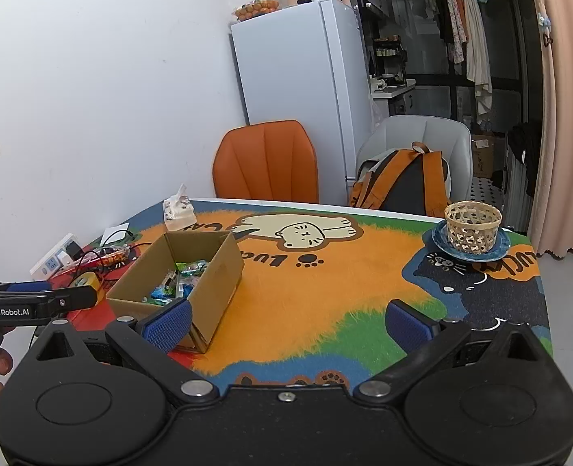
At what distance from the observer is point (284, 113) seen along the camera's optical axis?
4.398 ft

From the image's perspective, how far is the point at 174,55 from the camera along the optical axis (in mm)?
1035

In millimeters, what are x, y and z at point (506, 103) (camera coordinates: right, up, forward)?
(2307, 1343, 2342)

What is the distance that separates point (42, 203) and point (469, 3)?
2943mm

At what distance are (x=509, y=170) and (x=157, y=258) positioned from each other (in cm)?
192.8

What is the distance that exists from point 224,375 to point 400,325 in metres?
0.331

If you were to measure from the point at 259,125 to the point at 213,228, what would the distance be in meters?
0.769

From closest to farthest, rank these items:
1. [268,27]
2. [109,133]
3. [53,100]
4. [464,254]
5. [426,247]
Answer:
[464,254] < [426,247] < [53,100] < [109,133] < [268,27]

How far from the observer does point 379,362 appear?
1.169 feet

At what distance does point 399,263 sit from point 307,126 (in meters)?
0.966

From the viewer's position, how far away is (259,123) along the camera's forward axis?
142.1 centimetres

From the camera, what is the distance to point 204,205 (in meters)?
0.953

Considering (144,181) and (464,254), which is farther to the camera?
(144,181)

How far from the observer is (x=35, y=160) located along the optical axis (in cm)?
66.3

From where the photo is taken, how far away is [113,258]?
2.265 feet

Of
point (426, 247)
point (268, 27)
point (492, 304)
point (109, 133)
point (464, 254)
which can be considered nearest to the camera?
point (492, 304)

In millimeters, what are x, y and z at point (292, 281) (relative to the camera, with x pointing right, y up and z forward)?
(11, -87, 541)

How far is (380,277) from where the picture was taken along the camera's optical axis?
504mm

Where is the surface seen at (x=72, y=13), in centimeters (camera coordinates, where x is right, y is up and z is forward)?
(-72.0, 73.0, 61.6)

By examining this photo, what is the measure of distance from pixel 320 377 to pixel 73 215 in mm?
899

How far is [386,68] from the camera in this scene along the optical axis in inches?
110.48

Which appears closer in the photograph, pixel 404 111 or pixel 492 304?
pixel 492 304
